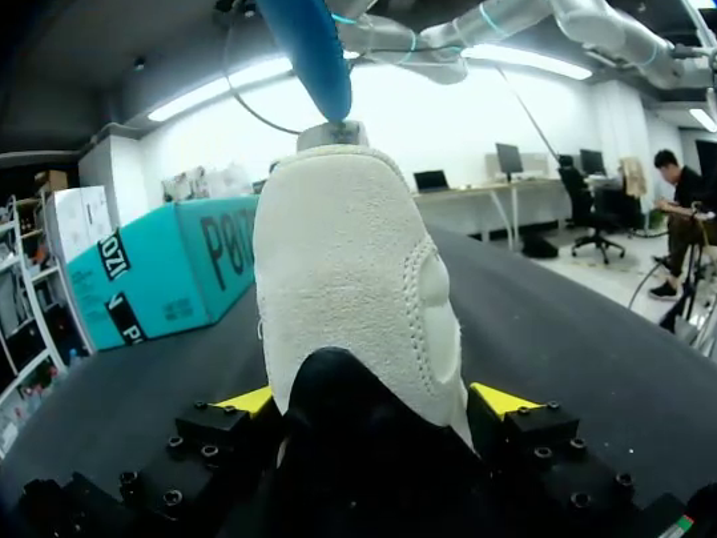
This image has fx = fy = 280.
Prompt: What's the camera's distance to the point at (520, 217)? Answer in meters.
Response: About 3.21 m.

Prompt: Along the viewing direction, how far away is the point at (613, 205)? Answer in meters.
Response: Estimated at 2.18 m.

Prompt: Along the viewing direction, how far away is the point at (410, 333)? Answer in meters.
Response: Roughly 0.07 m from the viewpoint.

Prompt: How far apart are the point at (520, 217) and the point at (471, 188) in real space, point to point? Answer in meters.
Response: roughly 1.24 m

